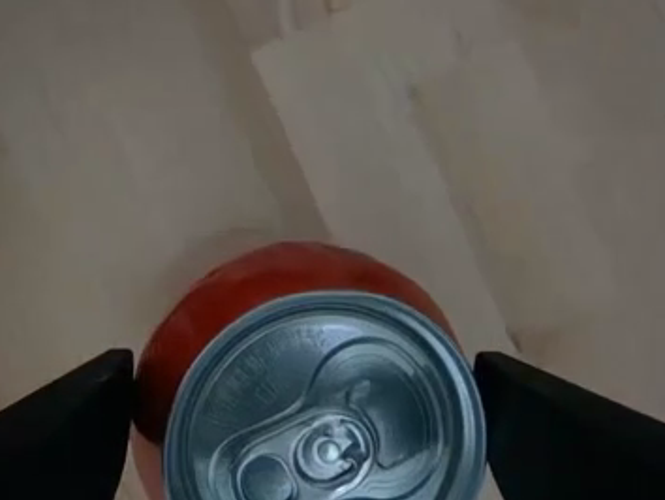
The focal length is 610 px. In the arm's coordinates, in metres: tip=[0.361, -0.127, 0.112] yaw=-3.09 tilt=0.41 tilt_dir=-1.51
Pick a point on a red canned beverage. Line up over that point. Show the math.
Red canned beverage: pixel (310, 414)
Spot straight below the gripper: (310, 383)
Error right in the image ≈ -0.001 m
Error up in the image ≈ -0.004 m
Image right, in the arm's axes = (cos(yaw), sin(yaw)) = (cos(-3.09), sin(-3.09)) = (-0.999, -0.052)
Image up, in the arm's axes = (-sin(yaw), cos(yaw)) = (0.052, -0.999)
Move = error right × image right + error up × image up = -0.001 × (-0.999, -0.052) + (-0.004) × (0.052, -0.999) = (0.001, 0.004) m
New position = tip + move = (0.361, -0.127) + (0.001, 0.004) = (0.362, -0.123) m
Length of the move = √(0.001² + 0.004²) = 0.004 m
Lined up before the move (within 0.02 m)? 0.004 < 0.02, so yes
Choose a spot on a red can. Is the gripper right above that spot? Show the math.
Red can: pixel (284, 269)
Spot straight below the gripper: (310, 383)
Error right in the image ≈ -0.005 m
Error up in the image ≈ 0.019 m
Image right, in the arm's axes = (cos(yaw), sin(yaw)) = (cos(-3.09), sin(-3.09)) = (-0.999, -0.052)
Image up, in the arm's axes = (-sin(yaw), cos(yaw)) = (0.052, -0.999)
Move = error right × image right + error up × image up = -0.005 × (-0.999, -0.052) + 0.019 × (0.052, -0.999) = (0.006, -0.019) m
New position = tip + move = (0.361, -0.127) + (0.006, -0.019) = (0.367, -0.146) m
Length of the move = √(0.006² + (-0.019)²) = 0.01992 m
Lined up (within 0.02 m)? 0.01992 < 0.02, so yes
